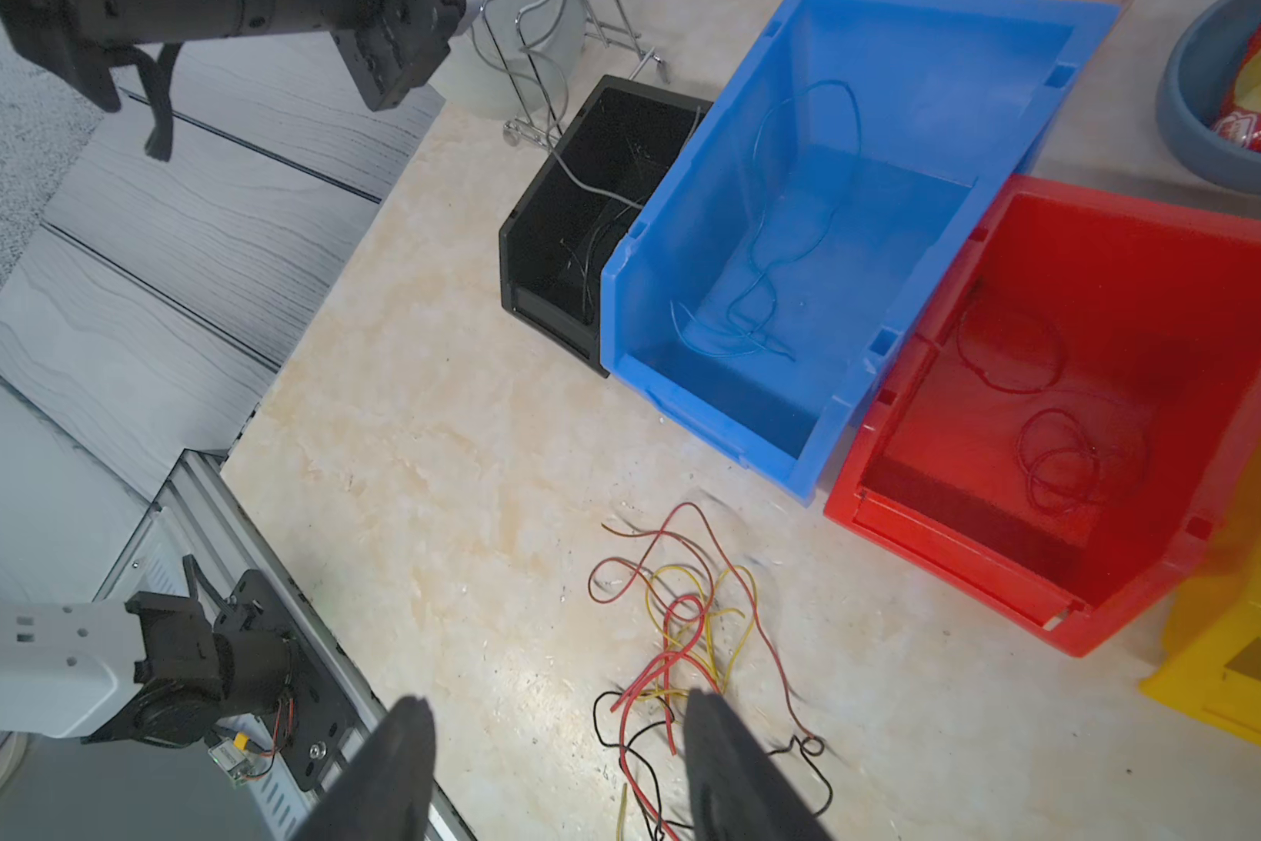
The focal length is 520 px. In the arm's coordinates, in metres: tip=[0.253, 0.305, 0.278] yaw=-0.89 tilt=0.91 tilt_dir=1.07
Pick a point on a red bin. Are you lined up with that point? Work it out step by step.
Red bin: at (952, 548)
Going straight down, the gripper lands at: (750, 642)
Error right in the picture ≈ 0.106 m
Error up in the picture ≈ 0.044 m
Picture right, in the arm's axes = (cos(yaw), sin(yaw)) = (cos(-0.89), sin(-0.89)) = (0.629, -0.777)
Picture up, in the arm's axes = (-sin(yaw), cos(yaw)) = (0.777, 0.629)
Move = error right · picture right + error up · picture up = 0.106 · (0.629, -0.777) + 0.044 · (0.777, 0.629) = (0.101, -0.055) m
Target = tip + move = (0.253, 0.305) + (0.101, -0.055) = (0.354, 0.250) m
Distance to move = √(0.101² + (-0.055)²) = 0.115 m
Lined up (within 0.02 m)? 0.115 ≥ 0.02, so no
